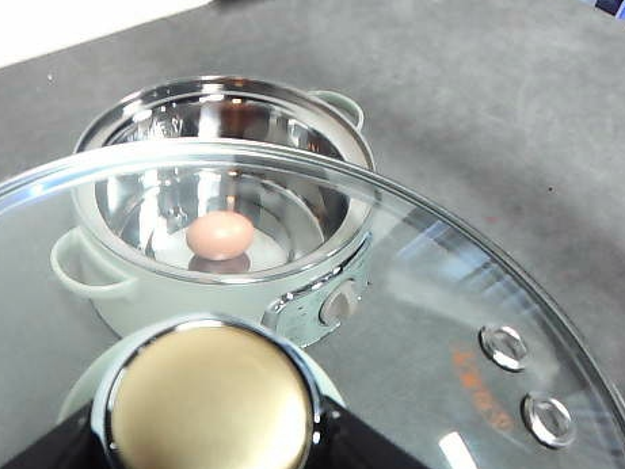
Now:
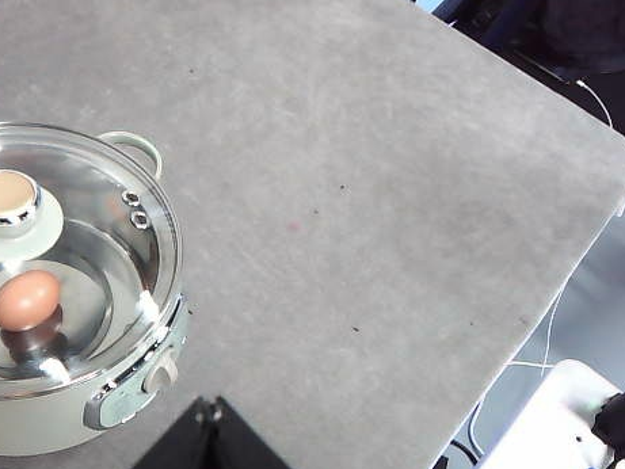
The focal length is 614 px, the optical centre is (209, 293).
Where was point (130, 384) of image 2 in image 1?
[309, 301]
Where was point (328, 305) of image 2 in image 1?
hidden
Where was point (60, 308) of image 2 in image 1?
[246, 256]
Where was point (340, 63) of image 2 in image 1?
[556, 79]
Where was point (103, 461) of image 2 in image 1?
hidden
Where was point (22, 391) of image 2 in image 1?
[209, 279]
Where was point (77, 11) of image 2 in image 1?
[292, 25]
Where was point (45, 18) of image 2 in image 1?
[262, 29]
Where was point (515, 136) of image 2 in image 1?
out of view
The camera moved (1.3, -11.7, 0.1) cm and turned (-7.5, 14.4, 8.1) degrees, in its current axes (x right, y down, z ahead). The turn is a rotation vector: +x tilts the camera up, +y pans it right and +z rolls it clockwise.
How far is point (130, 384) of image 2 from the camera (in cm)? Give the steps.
In image 1: (309, 301)
Lens distortion: small
Corrected for the turn = (309, 301) rotated by (7.5, -14.4, -8.1) degrees = (149, 217)
Shift in y = 217 - 384 = -167 px
Pixels from centre = 217 - 293 = -76 px
Depth = (focal length * move down - pixels from centre * move ahead) / shift = (614 * (-11.7) - (-76) * 0.1) / (-167) = (-7183.8 - (-7.6)) / (-167) = -7176.2 / (-167) = 43.0 cm
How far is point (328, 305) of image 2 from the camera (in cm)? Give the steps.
In image 1: hidden, so can't triangulate
Depth ~ 61.6 cm
